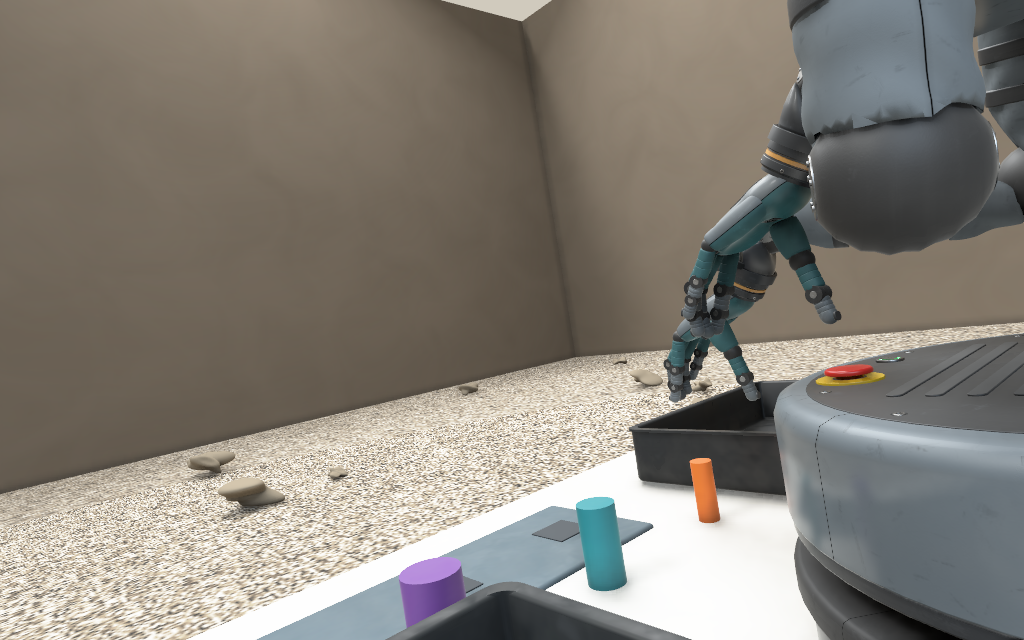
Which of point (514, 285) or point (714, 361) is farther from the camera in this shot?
point (514, 285)

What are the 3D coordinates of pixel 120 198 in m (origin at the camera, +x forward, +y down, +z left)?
(2.431, -0.478, 1.540)

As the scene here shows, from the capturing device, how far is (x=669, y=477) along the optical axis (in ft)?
3.259

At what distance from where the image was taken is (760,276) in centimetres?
73.8

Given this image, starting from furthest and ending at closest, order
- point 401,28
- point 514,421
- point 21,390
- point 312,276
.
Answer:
point 401,28 → point 312,276 → point 21,390 → point 514,421

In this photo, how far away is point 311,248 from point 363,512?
2008 millimetres

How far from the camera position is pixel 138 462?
234.6cm

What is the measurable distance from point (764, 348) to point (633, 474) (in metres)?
1.920

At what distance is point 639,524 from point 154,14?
2.866m

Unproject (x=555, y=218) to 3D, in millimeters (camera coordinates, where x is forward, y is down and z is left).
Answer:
(3988, -655, -281)

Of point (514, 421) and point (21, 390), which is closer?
point (514, 421)

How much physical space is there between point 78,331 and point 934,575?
2702mm

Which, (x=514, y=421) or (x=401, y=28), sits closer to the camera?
(x=514, y=421)

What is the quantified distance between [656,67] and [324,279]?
2057 mm

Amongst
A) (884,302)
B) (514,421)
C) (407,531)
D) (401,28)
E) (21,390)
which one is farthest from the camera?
(401,28)

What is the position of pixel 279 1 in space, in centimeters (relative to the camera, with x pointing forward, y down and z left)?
(294.1, -151.6, 110.7)

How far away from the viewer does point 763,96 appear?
2892mm

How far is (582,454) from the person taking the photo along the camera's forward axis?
1337 mm

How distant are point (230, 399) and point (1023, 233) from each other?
3.144 meters

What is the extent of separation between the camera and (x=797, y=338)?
2.911 metres

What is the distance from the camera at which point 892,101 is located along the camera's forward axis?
0.907 ft

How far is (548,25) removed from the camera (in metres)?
3.831

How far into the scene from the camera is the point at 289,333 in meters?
2.810
